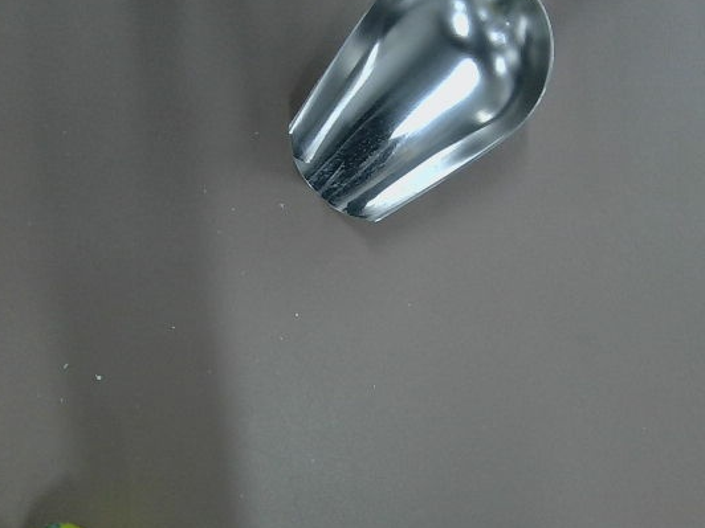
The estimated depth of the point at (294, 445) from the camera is 362 mm.
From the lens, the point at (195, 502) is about 362 mm away.
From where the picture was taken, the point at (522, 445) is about 370 mm away.
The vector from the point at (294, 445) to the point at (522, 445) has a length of 136 mm.
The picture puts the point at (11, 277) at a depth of 343 mm.
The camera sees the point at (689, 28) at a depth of 351 mm.
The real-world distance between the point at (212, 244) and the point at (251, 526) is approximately 168 mm.
